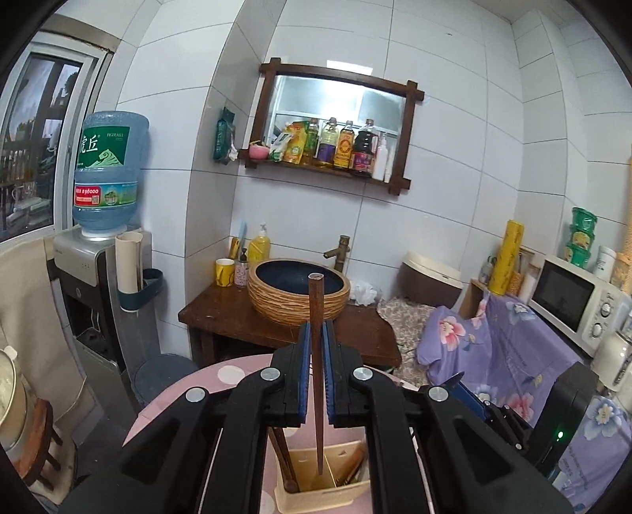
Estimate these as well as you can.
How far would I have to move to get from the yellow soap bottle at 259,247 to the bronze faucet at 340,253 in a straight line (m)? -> 0.356
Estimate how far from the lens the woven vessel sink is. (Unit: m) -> 0.992
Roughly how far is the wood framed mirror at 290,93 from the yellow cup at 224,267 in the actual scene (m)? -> 0.851
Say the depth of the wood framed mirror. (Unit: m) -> 0.910
